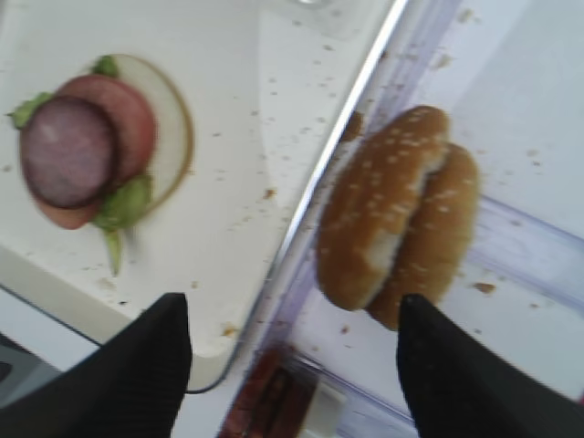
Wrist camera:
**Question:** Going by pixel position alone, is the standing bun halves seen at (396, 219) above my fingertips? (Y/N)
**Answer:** Y

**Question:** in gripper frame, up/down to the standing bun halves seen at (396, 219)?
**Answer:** up: 1.7 centimetres

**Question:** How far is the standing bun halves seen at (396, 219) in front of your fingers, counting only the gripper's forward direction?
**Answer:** 3.4 centimetres

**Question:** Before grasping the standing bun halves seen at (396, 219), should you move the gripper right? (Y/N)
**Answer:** Y

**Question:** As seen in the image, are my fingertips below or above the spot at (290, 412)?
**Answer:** above

